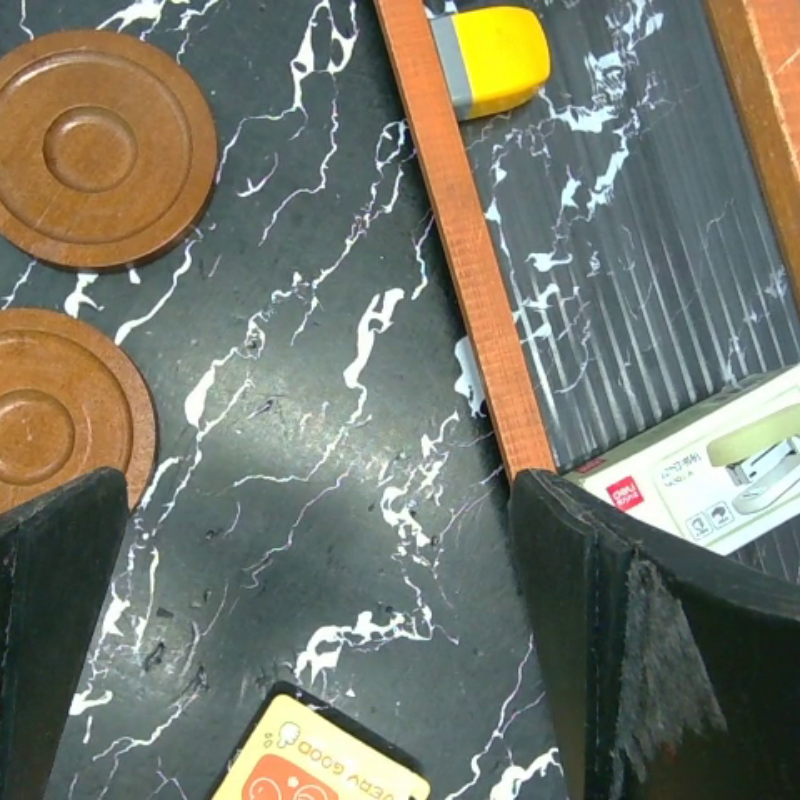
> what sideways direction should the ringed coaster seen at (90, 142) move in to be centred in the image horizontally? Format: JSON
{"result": "right"}
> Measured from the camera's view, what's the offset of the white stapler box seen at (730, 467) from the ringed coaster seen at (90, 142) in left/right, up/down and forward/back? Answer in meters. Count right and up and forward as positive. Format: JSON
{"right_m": 0.276, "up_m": -0.144, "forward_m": -0.017}
